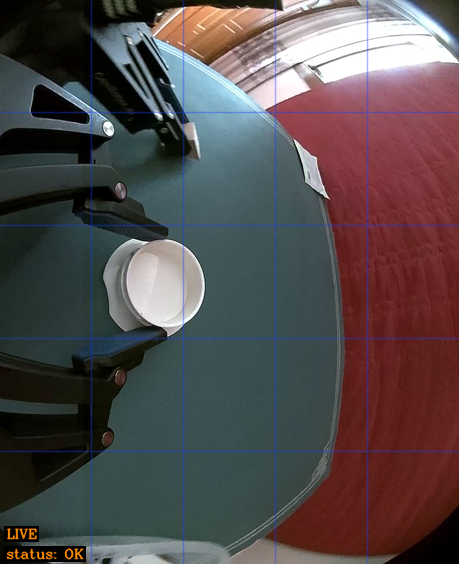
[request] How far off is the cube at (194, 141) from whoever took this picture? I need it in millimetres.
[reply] 151 millimetres.
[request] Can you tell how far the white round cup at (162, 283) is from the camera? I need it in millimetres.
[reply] 128 millimetres.
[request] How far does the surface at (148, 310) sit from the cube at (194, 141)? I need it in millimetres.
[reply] 137 millimetres.
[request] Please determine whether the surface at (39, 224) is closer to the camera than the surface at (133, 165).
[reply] Yes.
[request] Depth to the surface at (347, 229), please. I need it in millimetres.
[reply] 441 millimetres.
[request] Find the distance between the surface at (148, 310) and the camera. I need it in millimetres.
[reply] 120 millimetres.
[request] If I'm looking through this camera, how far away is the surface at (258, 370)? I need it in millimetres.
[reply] 195 millimetres.
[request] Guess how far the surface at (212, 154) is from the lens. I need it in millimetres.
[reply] 206 millimetres.
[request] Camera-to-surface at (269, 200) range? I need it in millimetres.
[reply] 268 millimetres.
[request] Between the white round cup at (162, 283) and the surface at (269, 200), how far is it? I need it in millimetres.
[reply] 204 millimetres.
